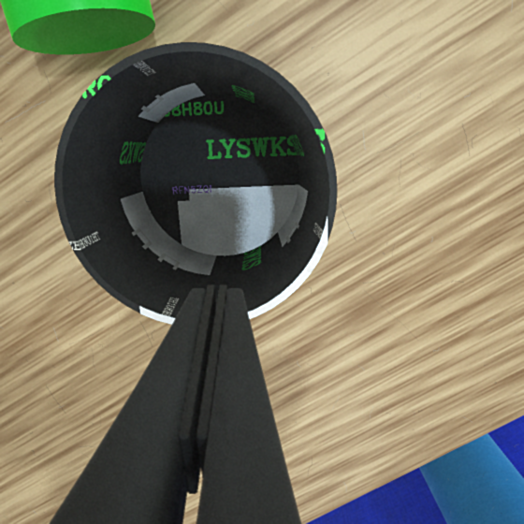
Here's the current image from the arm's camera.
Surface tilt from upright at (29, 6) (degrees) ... 71 degrees
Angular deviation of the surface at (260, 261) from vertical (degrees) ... 2 degrees
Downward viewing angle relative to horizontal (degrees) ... 75 degrees
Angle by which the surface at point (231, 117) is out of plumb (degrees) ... 90 degrees
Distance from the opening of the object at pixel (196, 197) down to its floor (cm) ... 7.3 centimeters
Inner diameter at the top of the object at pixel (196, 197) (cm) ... 7.6 centimeters
